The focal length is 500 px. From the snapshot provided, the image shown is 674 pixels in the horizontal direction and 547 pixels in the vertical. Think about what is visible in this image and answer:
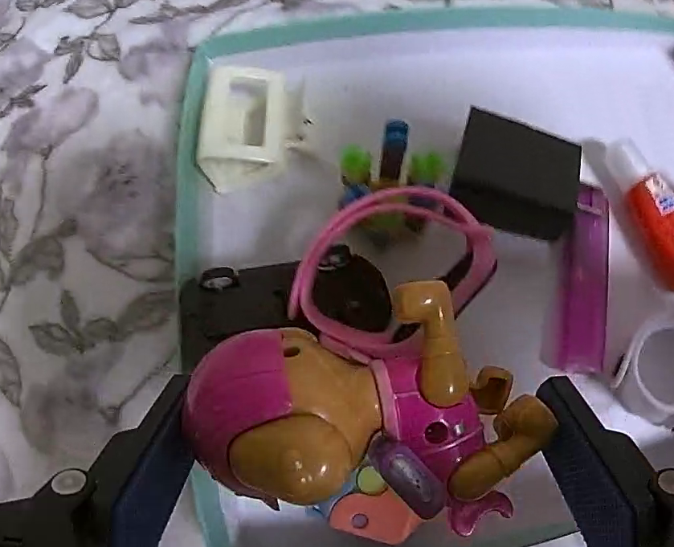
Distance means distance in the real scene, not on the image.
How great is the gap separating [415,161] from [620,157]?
0.106 meters

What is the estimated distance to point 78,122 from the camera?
0.241m

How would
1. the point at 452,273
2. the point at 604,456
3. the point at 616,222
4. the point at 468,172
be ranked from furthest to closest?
the point at 616,222 > the point at 468,172 > the point at 452,273 > the point at 604,456

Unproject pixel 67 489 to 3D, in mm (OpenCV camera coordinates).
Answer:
(-48, 38, 72)

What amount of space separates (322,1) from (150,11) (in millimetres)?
112

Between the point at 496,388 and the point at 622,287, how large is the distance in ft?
0.373

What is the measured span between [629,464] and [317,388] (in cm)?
6.1

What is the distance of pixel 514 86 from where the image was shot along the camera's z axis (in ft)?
0.749

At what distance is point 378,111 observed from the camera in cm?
22.6

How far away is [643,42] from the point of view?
229 millimetres

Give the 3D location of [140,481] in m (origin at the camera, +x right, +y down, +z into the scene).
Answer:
(-0.036, 0.038, 0.079)

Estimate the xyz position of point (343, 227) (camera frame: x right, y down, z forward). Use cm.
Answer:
(0.2, -1.4, 15.0)

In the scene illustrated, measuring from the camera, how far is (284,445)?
0.279 ft

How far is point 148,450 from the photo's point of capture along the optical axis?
8.6cm

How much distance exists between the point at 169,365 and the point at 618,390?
0.183 metres

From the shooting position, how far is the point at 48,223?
22.0 centimetres

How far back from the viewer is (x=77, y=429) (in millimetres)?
184

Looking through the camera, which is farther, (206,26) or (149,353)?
(206,26)

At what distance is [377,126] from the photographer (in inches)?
8.77

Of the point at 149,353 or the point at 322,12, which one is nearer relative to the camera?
the point at 149,353

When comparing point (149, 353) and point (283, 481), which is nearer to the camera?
point (283, 481)

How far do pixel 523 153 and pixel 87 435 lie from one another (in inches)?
8.42

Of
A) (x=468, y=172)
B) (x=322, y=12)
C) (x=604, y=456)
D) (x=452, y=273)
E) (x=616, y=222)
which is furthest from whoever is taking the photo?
(x=322, y=12)
